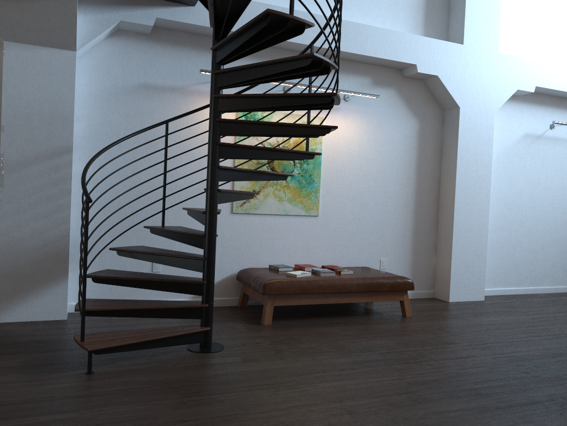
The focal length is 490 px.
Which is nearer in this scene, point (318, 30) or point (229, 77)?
point (229, 77)

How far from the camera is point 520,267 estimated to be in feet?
24.0

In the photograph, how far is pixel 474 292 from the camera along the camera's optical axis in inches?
260

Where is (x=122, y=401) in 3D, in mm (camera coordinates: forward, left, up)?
(2901, 950, -1114)

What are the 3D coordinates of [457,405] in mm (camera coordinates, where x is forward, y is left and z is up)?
(3073, -1086, -1204)

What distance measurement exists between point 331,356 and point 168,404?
1482 mm

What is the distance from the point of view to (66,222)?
465 centimetres

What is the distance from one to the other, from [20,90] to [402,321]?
4378mm

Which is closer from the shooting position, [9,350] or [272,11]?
[272,11]

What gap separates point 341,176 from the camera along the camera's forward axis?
20.0 feet

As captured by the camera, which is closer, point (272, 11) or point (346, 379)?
point (272, 11)

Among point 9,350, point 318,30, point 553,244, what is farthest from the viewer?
point 553,244

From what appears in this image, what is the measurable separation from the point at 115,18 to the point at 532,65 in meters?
5.51

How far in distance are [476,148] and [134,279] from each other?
15.6ft

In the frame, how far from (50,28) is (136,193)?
1726mm

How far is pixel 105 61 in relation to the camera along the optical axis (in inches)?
197

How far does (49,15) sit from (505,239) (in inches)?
251

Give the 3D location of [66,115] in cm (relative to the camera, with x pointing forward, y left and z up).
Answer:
(462, 204, 92)

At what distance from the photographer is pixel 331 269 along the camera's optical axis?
558cm

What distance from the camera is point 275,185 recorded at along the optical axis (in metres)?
5.76

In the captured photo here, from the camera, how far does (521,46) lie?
7.15 m

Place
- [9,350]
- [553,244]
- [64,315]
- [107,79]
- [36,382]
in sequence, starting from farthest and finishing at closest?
[553,244]
[107,79]
[64,315]
[9,350]
[36,382]

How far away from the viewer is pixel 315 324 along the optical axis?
496cm
